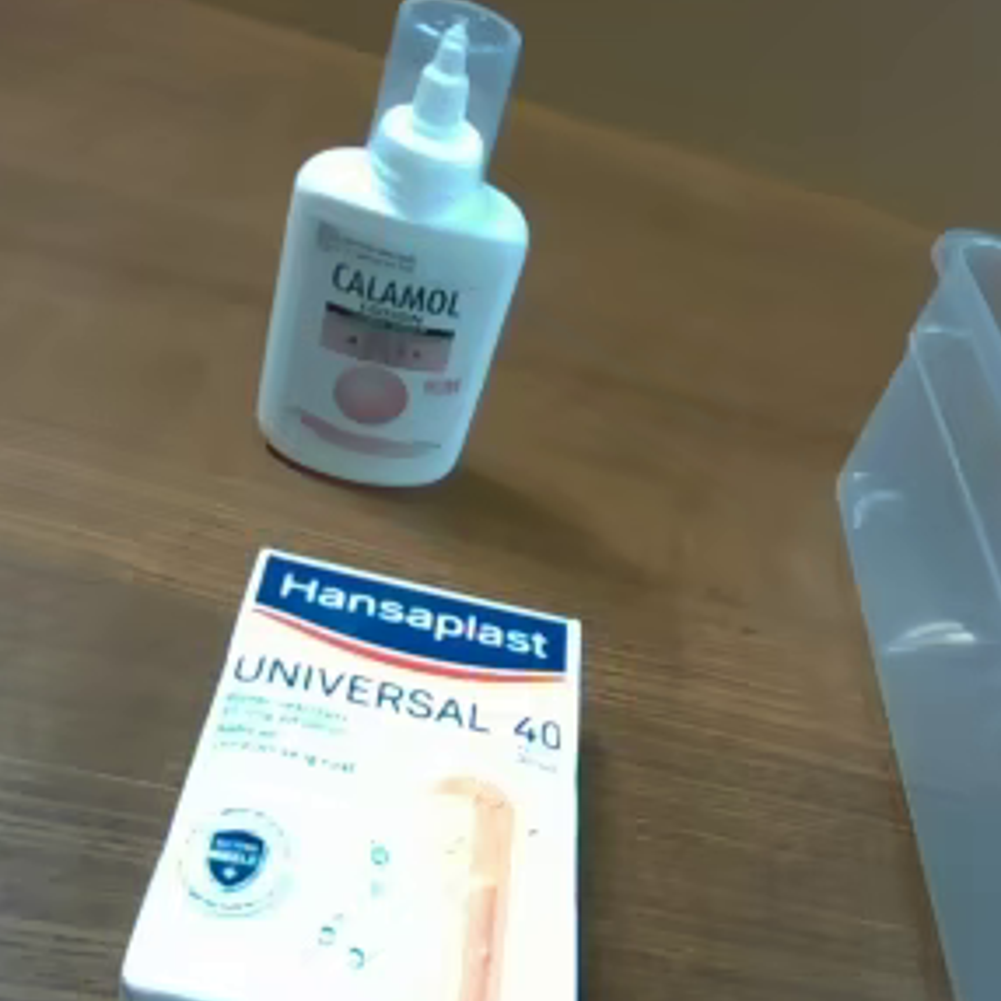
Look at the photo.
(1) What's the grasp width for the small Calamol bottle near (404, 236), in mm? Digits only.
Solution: 60
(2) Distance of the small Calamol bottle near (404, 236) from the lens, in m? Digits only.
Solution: 0.287
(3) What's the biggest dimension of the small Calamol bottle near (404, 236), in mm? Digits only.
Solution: 138
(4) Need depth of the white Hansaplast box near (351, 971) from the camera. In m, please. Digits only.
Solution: 0.203
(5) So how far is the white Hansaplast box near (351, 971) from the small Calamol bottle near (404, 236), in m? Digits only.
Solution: 0.172
